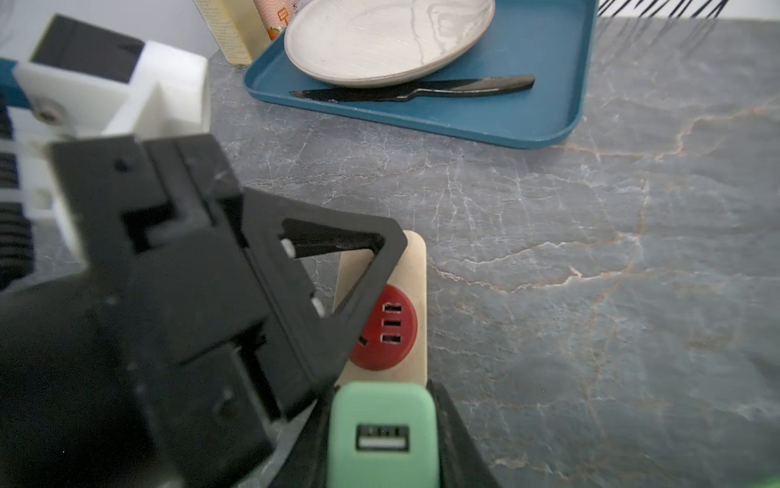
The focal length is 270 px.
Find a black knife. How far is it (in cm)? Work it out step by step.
Pixel: (502, 85)
Opposite edges: (304, 98), (534, 82)
Size in the image = sqrt((534 - 304)^2 + (98 - 82)^2) = 231 px
Actual size ≈ 19.8 cm
Depth = focal length * actual size / size in the image = 270 * 19.8 / 231 = 23.1 cm
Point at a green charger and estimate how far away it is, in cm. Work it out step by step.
Pixel: (383, 438)
Opposite edges: (329, 434), (437, 434)
Size in the image = 437 - 329 = 108 px
Actual size ≈ 2.7 cm
Depth = focal length * actual size / size in the image = 270 * 2.7 / 108 = 6.8 cm
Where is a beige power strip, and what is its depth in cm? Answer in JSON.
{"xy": [407, 278], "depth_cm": 13.6}
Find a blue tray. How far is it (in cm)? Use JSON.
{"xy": [537, 38], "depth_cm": 25.0}
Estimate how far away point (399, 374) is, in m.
0.117
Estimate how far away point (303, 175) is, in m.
0.219
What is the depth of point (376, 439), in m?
0.068
